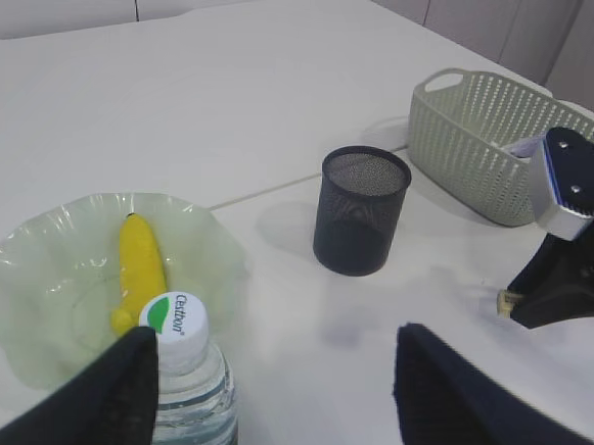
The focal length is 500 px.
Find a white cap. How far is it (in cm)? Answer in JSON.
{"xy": [177, 315], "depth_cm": 23.7}
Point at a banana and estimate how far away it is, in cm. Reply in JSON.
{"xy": [142, 283], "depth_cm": 43.0}
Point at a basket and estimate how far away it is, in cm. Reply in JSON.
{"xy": [495, 99], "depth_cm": 67.3}
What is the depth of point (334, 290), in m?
0.489
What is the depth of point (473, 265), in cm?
52.3
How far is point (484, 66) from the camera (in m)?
0.901
